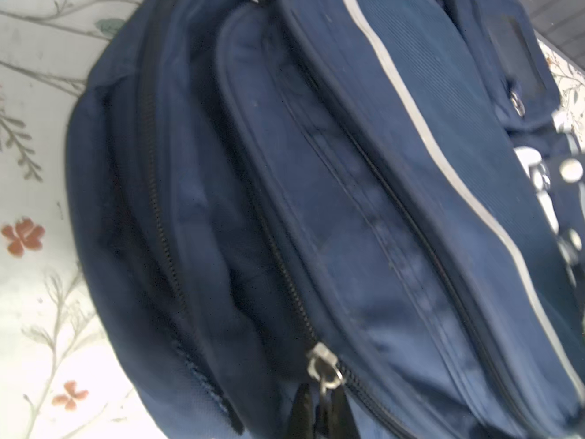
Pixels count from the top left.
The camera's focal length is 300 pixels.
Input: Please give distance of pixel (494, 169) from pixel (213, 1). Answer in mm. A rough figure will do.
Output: 157
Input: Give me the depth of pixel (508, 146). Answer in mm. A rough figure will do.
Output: 166
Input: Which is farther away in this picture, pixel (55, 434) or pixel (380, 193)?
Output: pixel (55, 434)
